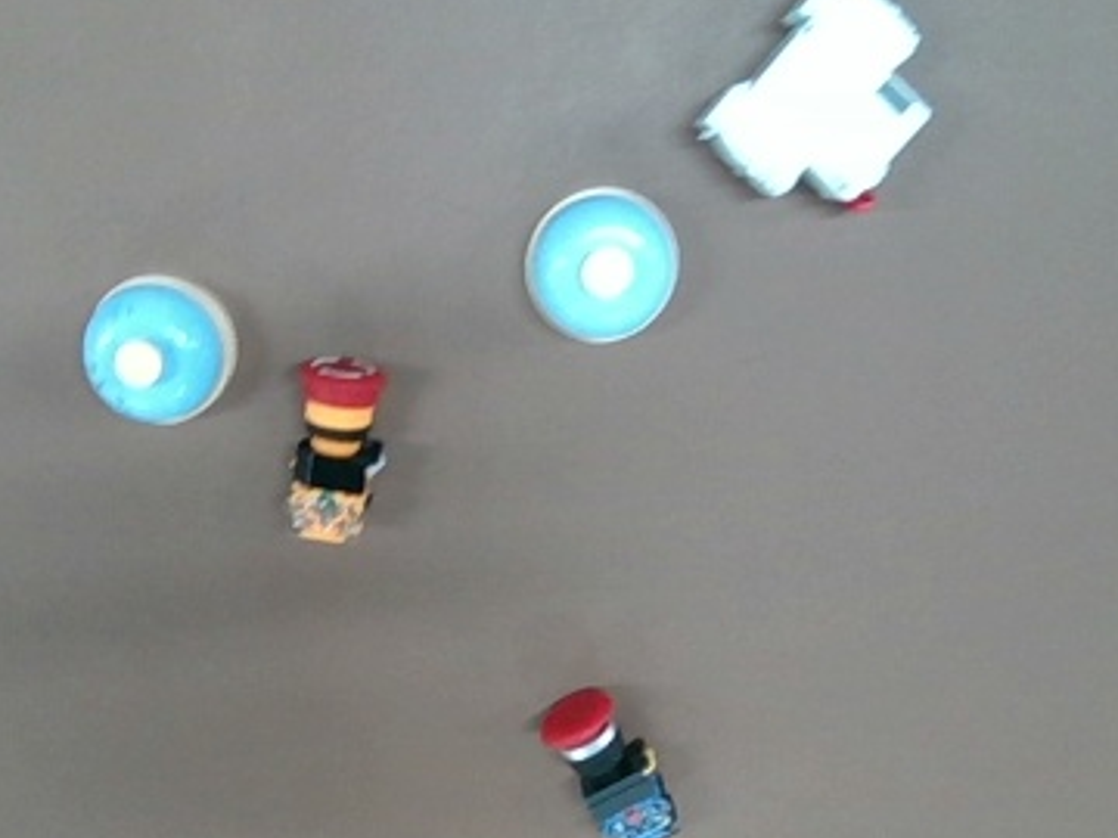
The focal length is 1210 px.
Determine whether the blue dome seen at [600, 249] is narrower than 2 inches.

No

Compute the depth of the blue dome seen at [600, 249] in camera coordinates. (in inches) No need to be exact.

19 inches

